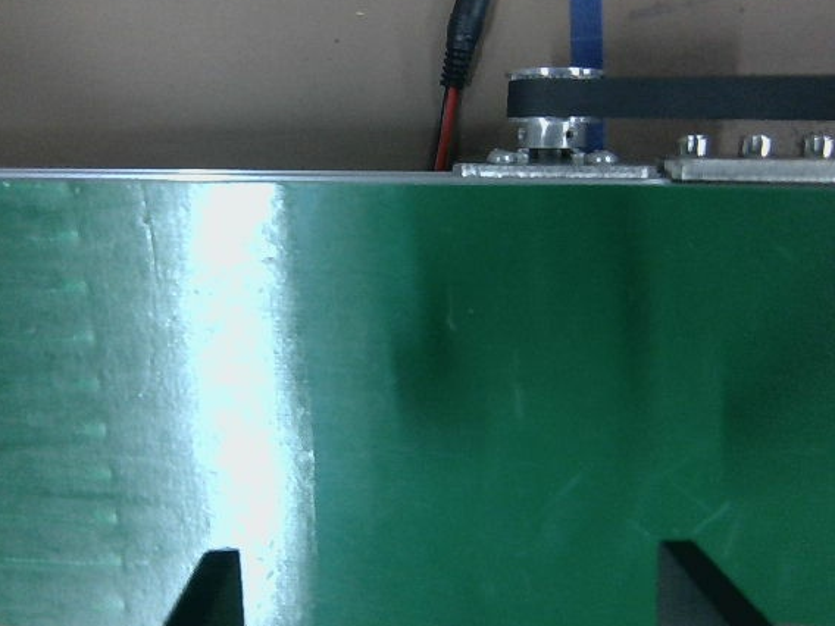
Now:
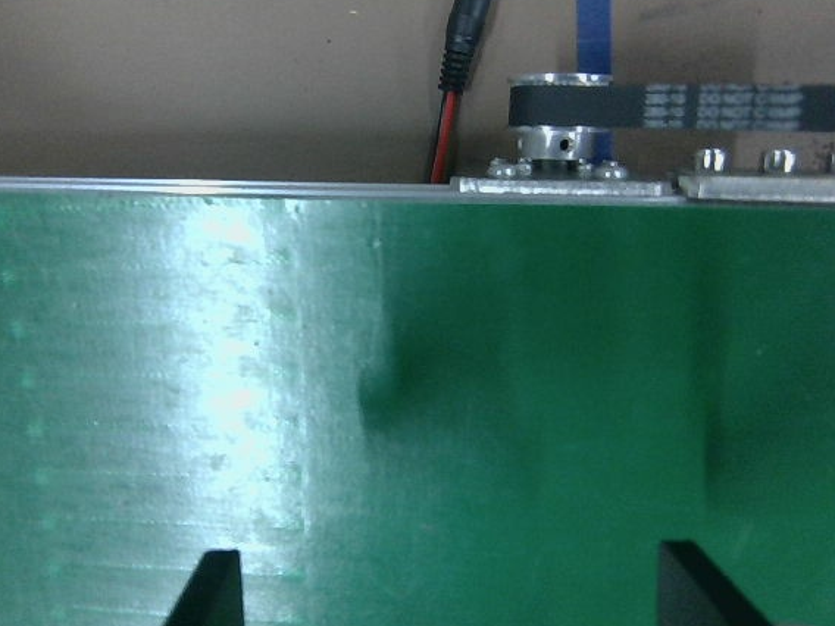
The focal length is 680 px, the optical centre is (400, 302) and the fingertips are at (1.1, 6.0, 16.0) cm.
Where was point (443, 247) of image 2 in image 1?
[447, 226]
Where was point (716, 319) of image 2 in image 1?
[703, 293]
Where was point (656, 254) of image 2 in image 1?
[644, 232]
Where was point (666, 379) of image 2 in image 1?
[661, 354]
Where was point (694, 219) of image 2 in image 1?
[678, 198]
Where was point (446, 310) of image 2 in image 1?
[452, 287]
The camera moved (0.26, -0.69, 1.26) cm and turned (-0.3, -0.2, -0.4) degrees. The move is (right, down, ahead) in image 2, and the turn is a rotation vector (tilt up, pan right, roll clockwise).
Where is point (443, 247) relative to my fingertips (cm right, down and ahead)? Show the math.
Same point in image 1: (447, 226)
Lens distortion: small
Without the rotation = (447, 226) rotated by (0.3, 0.2, 0.4) degrees = (450, 223)
Parallax in y = 223 - 247 = -24 px
Pixels from centre = 223 - 302 = -79 px
Depth = (focal length * move down - pixels from centre * move ahead) / parallax = (680 * (-0.69) - (-79) * 1.26) / (-24) = (-469.2 - (-99.54)) / (-24) = -369.66 / (-24) = 15.4 cm
Right of the camera = (x - centre x) * depth / focal length = (443 - 400) * 15.4 / 680 = 1.0 cm
Down from the camera = (y - centre y) * depth / focal length = (247 - 302) * 15.4 / 680 = -1.2 cm
From the fingertips = (right, down, depth) - fingertips = (1.0, -1.2, 15.4) - (1.1, 6.0, 16.0) = (-0.1, -7.2, -0.6) cm
If I closed now, would that point be between the fingertips? no
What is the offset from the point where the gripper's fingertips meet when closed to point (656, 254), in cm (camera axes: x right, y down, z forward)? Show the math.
Same point in image 1: (644, 232)
Lens distortion: small
Without the rotation = (644, 232) rotated by (0.3, 0.2, 0.4) degrees = (647, 230)
Parallax in y = 230 - 254 = -24 px
Pixels from centre = 230 - 302 = -72 px
Depth = (focal length * move down - pixels from centre * move ahead) / parallax = (680 * (-0.69) - (-72) * 1.26) / (-24) = (-469.2 - (-90.72)) / (-24) = -378.48 / (-24) = 15.8 cm
Right of the camera = (x - centre x) * depth / focal length = (656 - 400) * 15.8 / 680 = 5.9 cm
Down from the camera = (y - centre y) * depth / focal length = (254 - 302) * 15.8 / 680 = -1.1 cm
From the fingertips = (right, down, depth) - fingertips = (5.9, -1.1, 15.8) - (1.1, 6.0, 16.0) = (4.8, -7.1, -0.2) cm
If I closed now, would that point be between the fingertips? no
